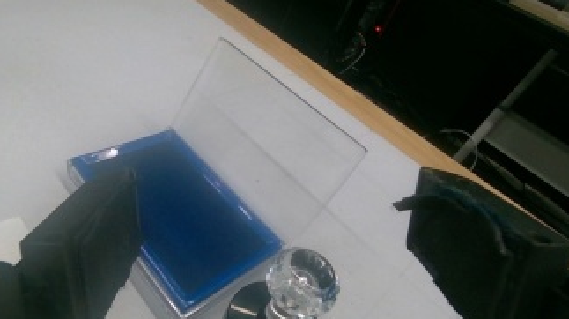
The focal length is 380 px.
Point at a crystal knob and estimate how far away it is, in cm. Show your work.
Position in the image: (300, 279)
Opposite edges: (268, 289), (339, 289)
Span in the image = 339 − 268 = 71 px
True span ≈ 3.2 cm
Depth = focal length × true span ÷ span in the image = 380 × 3.2 ÷ 71 = 17.1 cm
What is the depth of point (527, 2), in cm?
101.0
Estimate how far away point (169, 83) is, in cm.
38.7
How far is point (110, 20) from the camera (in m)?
0.447
